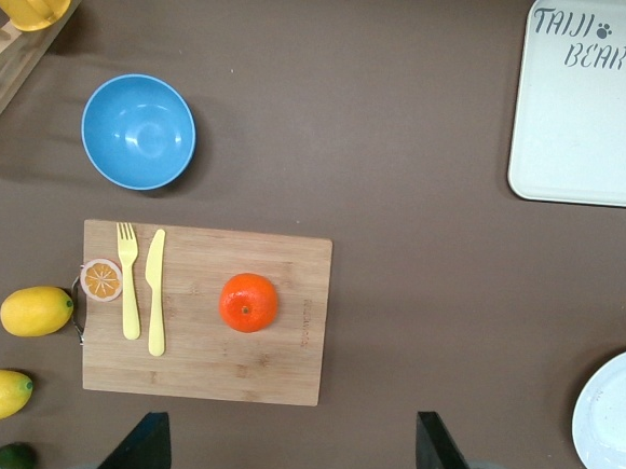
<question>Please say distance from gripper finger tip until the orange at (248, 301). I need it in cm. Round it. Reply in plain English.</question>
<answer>Measured at the fingertips, my distance to the orange at (248, 301) is 36 cm.</answer>
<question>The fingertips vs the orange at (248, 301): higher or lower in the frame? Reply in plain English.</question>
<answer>In the frame, the fingertips appear lower than the orange at (248, 301).</answer>
